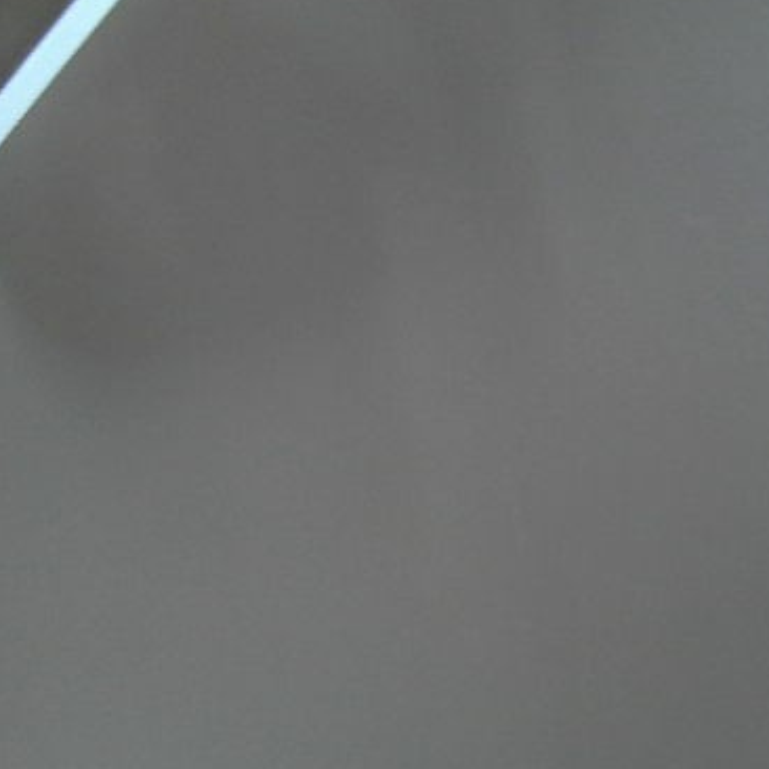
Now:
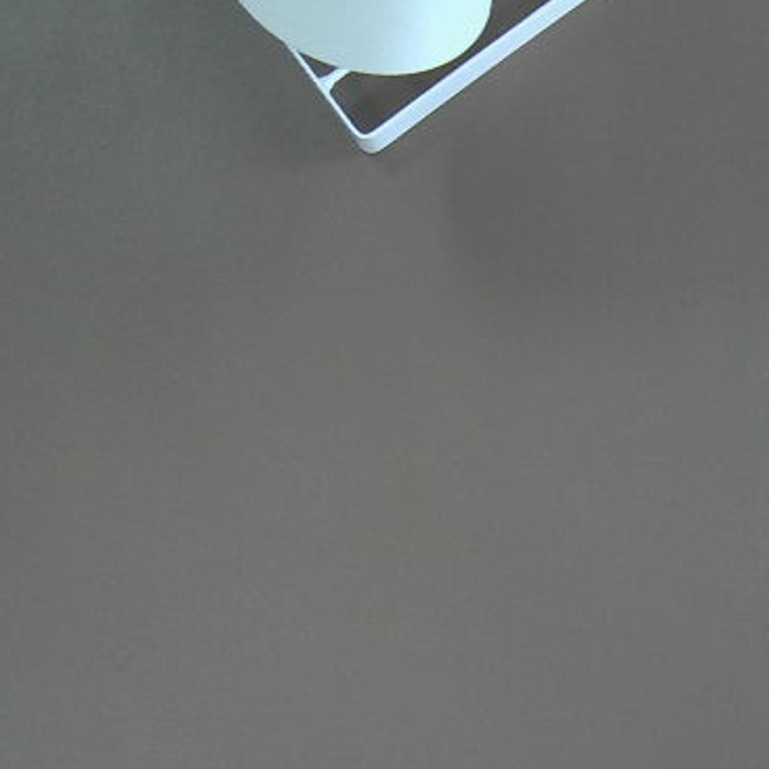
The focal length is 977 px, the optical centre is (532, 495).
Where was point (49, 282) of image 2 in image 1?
out of view
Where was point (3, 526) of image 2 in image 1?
out of view
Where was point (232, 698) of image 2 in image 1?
out of view
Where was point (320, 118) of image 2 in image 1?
out of view
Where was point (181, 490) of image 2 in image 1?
out of view
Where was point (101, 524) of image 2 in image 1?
out of view
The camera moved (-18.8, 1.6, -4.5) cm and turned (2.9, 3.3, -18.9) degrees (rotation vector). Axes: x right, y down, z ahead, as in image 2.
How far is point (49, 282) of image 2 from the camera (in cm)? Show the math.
Same point in image 1: out of view, so can't triangulate
Depth by eye ≈ 31.6 cm
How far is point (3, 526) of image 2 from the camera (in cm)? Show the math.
Same point in image 1: out of view, so can't triangulate
Depth by eye ≈ 31.7 cm
